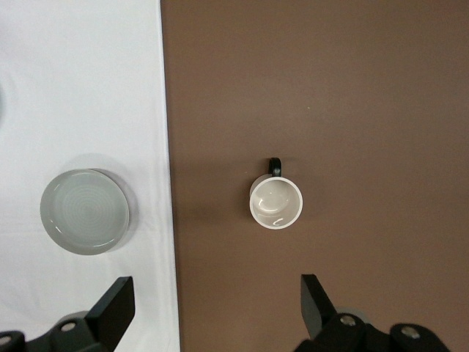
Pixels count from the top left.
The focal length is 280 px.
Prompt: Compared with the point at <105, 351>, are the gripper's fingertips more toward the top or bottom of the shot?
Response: top

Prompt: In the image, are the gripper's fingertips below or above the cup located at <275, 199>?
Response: below

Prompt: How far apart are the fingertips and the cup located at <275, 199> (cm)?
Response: about 43.2 cm

